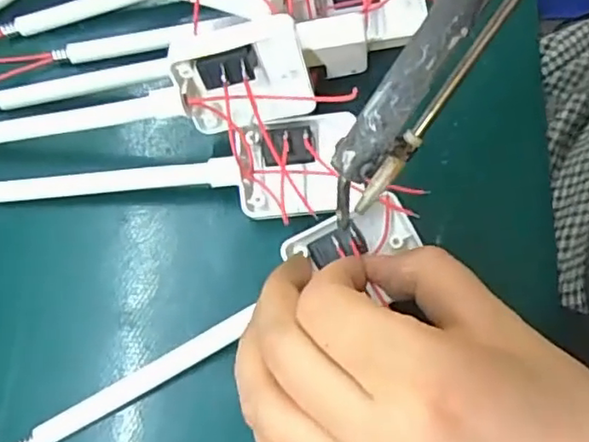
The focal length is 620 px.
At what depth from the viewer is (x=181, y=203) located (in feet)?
0.81

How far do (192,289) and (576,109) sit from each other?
0.26 meters

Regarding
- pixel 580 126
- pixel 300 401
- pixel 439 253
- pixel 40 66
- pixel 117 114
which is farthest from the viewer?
pixel 580 126

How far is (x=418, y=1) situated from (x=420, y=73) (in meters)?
0.10

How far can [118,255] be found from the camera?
0.801 ft

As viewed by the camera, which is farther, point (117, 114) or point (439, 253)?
point (117, 114)

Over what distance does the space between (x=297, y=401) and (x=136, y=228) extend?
10.8 cm

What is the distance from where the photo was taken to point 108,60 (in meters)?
0.27

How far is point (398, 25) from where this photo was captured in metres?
0.27

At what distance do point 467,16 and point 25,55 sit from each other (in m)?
0.19

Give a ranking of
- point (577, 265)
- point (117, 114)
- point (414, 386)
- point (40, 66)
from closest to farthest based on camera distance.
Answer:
point (414, 386) → point (117, 114) → point (40, 66) → point (577, 265)

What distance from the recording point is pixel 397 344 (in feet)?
0.51

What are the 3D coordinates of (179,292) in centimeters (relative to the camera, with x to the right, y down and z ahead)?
(-4.4, 2.7, 23.9)

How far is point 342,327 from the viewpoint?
6.51 inches

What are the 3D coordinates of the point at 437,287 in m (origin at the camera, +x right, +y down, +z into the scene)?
(0.044, 0.020, 0.191)

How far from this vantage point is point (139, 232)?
0.25 m

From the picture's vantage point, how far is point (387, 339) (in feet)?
0.52

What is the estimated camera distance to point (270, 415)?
0.588ft

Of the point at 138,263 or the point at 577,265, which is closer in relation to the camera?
the point at 138,263

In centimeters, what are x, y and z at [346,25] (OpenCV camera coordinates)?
(1.9, -7.2, 22.8)

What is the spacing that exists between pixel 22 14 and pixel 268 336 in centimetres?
18.5

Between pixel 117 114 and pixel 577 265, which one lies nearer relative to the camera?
pixel 117 114

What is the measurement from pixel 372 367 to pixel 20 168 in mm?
180
